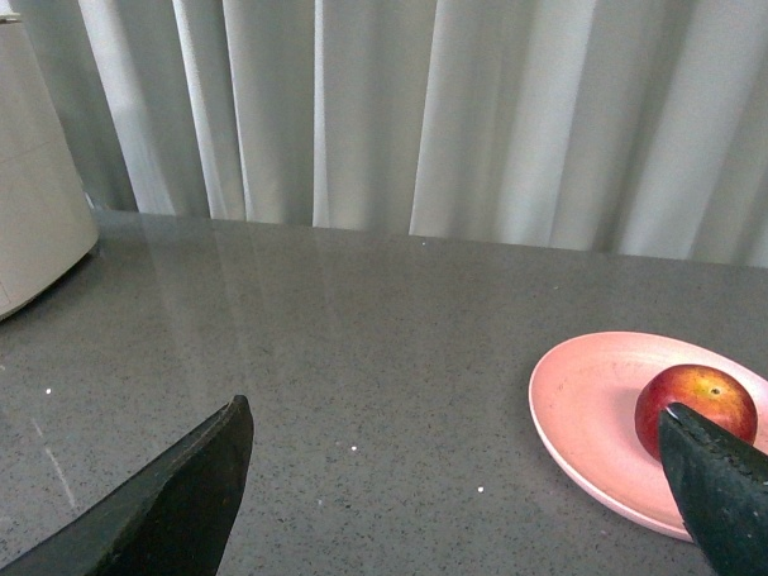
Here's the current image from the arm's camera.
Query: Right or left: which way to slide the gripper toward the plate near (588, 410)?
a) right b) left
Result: a) right
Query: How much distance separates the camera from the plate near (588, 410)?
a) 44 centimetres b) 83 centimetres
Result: a) 44 centimetres
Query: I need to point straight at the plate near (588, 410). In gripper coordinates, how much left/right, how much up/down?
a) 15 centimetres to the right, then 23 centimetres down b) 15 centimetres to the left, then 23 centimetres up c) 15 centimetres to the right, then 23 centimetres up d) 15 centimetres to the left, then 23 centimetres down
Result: a) 15 centimetres to the right, then 23 centimetres down
